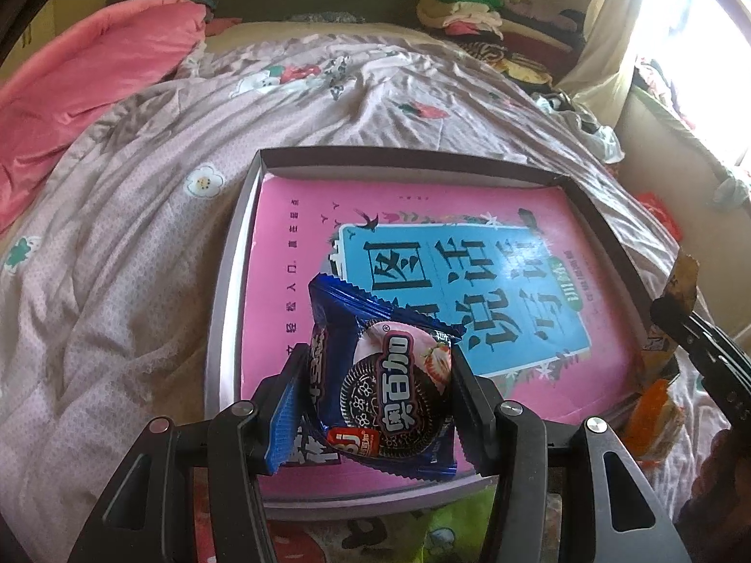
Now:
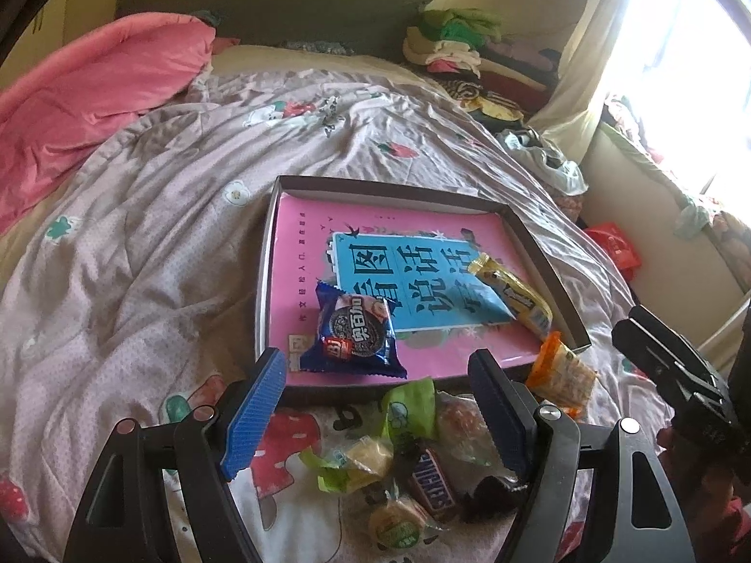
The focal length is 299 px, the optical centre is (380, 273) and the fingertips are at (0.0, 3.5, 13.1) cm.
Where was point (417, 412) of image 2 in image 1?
[469, 532]
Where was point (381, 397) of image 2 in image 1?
[417, 515]
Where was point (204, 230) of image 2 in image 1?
[155, 241]
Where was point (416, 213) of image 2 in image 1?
[457, 189]
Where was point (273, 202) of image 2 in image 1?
[250, 187]
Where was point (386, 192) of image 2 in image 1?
[414, 161]
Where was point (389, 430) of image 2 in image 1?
[425, 558]
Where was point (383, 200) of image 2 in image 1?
[411, 174]
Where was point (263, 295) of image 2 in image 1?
[230, 334]
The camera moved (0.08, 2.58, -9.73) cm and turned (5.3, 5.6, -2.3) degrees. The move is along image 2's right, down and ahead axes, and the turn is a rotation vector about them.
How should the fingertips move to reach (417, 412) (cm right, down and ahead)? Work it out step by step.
Match in image 1: (469, 532)
Lens distortion: too large to triangulate
Depth ≈ 17.2 cm
Right of the camera ≈ 2.3 cm
Down from the camera ≈ 8.7 cm
Offset = (right, down, depth) − fingertips = (2.3, 8.7, 17.2) − (0.0, 3.5, 13.1) = (2.3, 5.2, 4.1) cm
If I closed now, would that point be between the fingertips? no
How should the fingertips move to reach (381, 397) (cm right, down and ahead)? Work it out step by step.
Match in image 1: (417, 515)
Lens distortion: too large to triangulate
Depth ≈ 18.7 cm
Right of the camera ≈ 0.1 cm
Down from the camera ≈ 8.3 cm
Offset = (right, down, depth) − fingertips = (0.1, 8.3, 18.7) − (0.0, 3.5, 13.1) = (0.1, 4.8, 5.6) cm
If I closed now, would that point be between the fingertips? no
